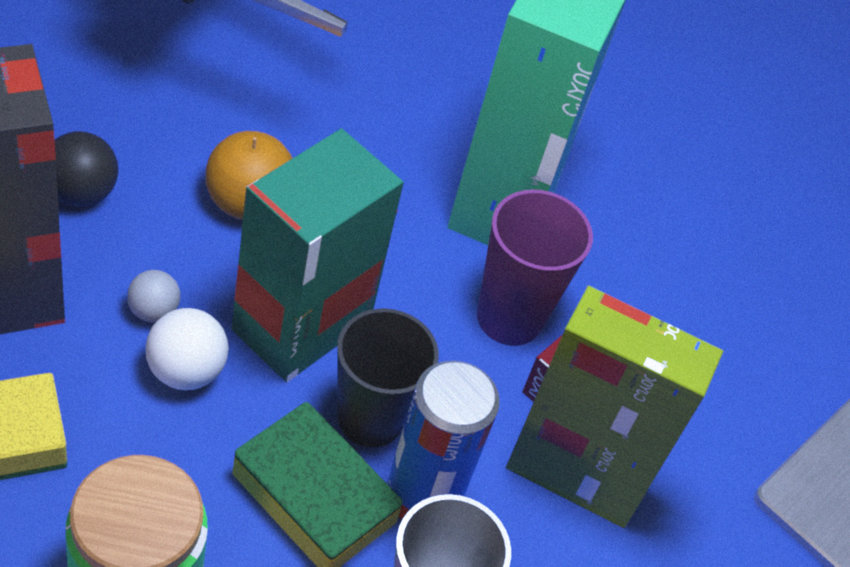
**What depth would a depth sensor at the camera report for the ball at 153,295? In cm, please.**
99.6 cm

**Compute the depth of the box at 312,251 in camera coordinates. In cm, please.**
89.4 cm

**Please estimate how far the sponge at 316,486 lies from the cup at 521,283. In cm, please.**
20.3 cm

